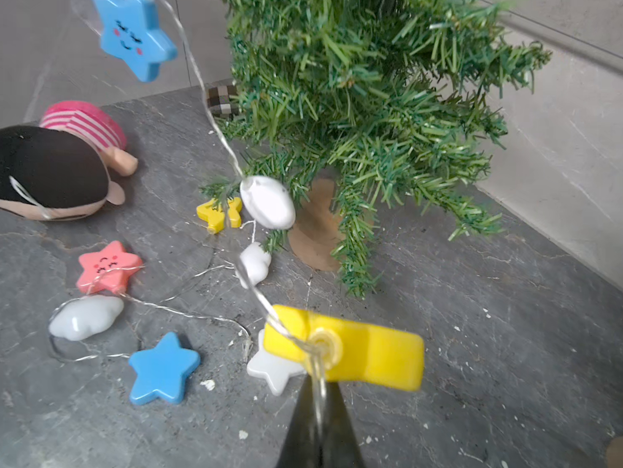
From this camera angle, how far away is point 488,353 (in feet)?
1.053

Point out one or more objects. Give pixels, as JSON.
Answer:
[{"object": "string light", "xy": [268, 202]}]

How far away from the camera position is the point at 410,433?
26.7cm

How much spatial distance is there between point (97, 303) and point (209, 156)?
25.1cm

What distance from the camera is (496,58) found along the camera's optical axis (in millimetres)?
164

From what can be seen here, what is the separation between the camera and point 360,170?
20.3 cm

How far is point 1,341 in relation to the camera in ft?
0.907

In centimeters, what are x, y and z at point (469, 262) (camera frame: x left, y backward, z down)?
(-22.7, -39.4, 3.8)

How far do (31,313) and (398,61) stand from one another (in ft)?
1.288

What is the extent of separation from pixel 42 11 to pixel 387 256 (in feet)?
2.016

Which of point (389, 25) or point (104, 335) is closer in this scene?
point (389, 25)

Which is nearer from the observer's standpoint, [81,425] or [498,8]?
[498,8]

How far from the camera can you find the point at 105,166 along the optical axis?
0.389 m

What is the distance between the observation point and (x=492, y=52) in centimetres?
16.3

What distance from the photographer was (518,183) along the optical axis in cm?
47.5

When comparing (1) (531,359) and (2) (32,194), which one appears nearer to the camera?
(2) (32,194)

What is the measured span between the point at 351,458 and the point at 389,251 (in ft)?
1.128

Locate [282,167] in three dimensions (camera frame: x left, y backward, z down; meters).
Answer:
(0.027, -0.266, -0.058)
